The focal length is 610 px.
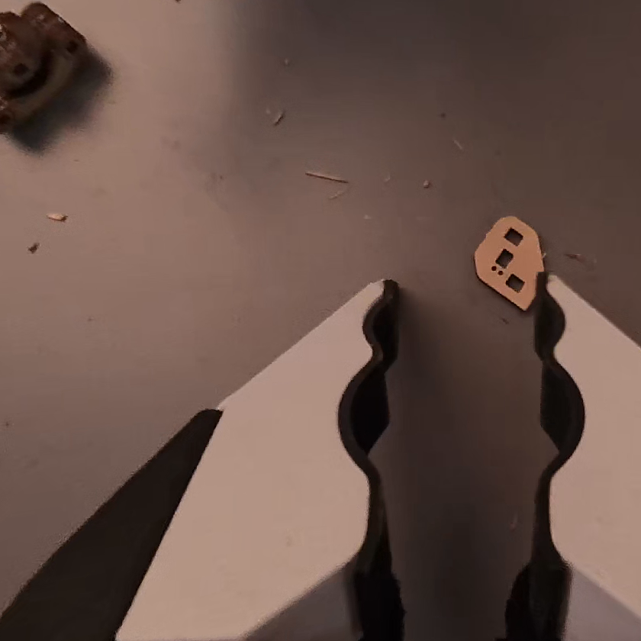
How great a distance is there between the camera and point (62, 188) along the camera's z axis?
0.17 m

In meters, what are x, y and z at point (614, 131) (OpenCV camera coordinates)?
(0.078, -0.050, 0.150)

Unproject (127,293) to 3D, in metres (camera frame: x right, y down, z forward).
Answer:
(-0.045, -0.006, 0.169)

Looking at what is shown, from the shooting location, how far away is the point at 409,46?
16.3 cm

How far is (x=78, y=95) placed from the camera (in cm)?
17.6

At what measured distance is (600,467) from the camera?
76 millimetres

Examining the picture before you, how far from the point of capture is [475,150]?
0.16 metres

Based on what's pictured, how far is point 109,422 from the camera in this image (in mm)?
167

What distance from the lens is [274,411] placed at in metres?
0.10

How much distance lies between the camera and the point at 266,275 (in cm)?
16.3

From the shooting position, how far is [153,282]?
6.62 inches
